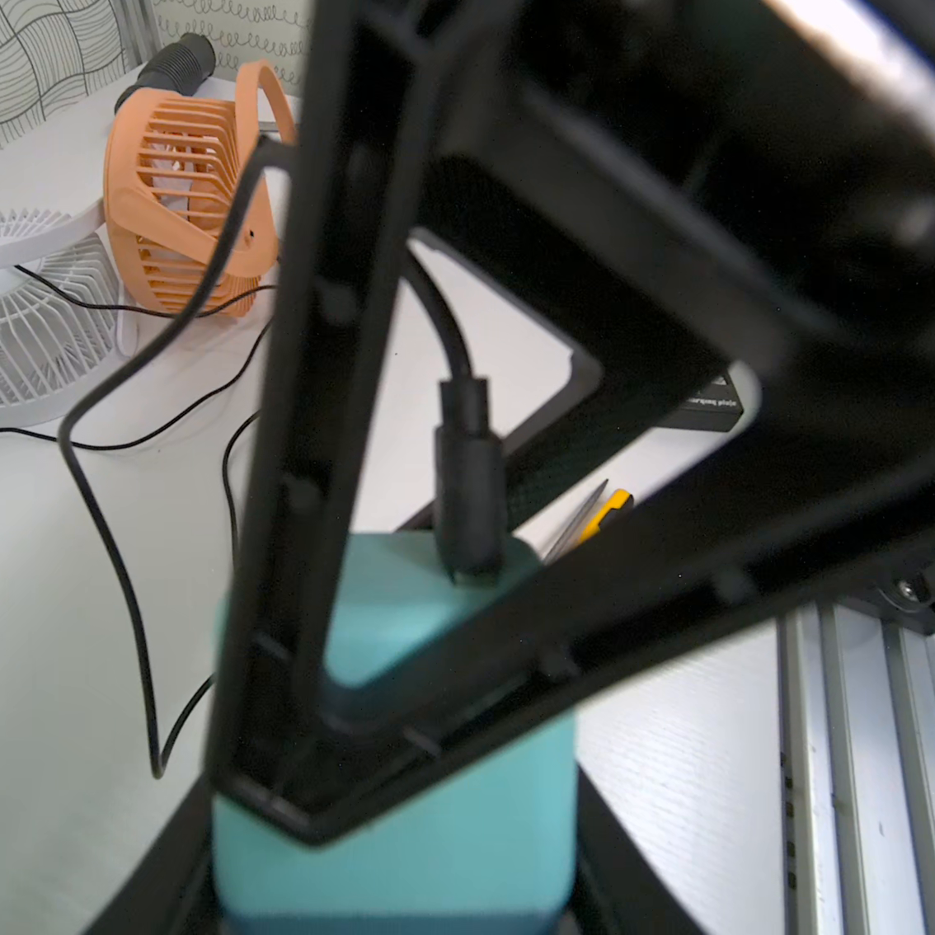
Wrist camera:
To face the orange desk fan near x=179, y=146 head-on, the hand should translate 0.123 meters to the left and 0.079 meters up.
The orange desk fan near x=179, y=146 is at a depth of 0.324 meters.
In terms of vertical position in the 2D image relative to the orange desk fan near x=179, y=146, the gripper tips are further down.
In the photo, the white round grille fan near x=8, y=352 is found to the left of the gripper.
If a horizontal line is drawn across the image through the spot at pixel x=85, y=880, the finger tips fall above it.
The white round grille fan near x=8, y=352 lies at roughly 0.317 meters from the camera.
